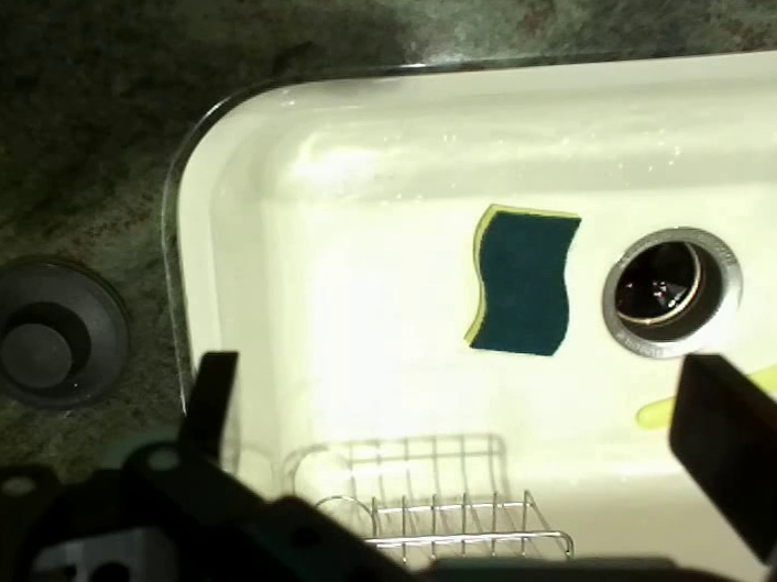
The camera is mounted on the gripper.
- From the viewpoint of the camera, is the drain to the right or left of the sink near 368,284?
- right
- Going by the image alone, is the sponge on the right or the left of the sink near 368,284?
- right
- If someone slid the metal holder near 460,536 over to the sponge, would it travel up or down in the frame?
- up
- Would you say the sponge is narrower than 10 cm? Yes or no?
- yes
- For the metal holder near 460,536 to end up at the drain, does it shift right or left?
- right
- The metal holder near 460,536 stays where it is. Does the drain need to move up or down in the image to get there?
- down
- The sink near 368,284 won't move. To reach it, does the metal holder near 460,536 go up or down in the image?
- up
